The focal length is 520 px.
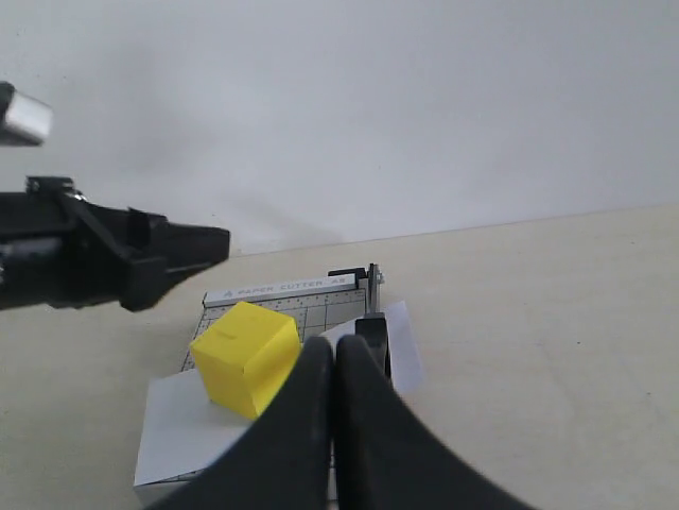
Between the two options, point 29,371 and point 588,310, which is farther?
point 29,371

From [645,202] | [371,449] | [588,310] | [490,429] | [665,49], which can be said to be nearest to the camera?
[371,449]

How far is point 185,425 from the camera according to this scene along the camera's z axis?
42.4 cm

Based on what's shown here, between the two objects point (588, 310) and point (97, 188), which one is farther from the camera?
point (97, 188)

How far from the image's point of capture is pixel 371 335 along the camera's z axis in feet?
1.073

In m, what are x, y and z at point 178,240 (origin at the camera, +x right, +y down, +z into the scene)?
(-0.089, 0.009, 0.303)

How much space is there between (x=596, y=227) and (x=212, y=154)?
0.467m

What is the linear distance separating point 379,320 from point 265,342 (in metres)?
0.112

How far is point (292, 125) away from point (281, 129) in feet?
0.044

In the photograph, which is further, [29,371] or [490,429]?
[29,371]

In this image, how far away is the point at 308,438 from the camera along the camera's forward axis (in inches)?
3.00

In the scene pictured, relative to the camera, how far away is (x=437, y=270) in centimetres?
60.7

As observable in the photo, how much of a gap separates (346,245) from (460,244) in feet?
0.481

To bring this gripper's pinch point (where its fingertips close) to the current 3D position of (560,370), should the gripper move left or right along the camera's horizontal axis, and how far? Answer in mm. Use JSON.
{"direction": "right", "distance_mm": 194}

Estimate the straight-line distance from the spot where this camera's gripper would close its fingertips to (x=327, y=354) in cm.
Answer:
1.7

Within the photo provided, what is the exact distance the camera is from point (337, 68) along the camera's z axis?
577 millimetres

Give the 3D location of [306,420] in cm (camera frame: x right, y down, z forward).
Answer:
(-0.4, 3.0, 8.2)

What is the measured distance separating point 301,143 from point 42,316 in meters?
0.395

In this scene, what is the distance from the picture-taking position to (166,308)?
0.637m

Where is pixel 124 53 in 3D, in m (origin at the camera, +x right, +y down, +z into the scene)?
(-0.232, -0.190, 0.586)

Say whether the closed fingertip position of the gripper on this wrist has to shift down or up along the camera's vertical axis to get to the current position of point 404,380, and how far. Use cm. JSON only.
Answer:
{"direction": "down", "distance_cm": 9.3}

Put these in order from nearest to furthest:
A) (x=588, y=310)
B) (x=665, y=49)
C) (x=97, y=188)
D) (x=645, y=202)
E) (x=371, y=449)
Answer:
(x=371, y=449) → (x=588, y=310) → (x=665, y=49) → (x=645, y=202) → (x=97, y=188)

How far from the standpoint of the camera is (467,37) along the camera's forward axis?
551mm

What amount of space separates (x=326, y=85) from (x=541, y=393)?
0.377m

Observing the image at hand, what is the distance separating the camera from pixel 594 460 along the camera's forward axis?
380mm

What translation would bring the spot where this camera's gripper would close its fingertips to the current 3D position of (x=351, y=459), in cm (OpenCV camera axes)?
(0.2, -0.1, -4.4)

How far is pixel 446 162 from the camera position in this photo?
626 mm
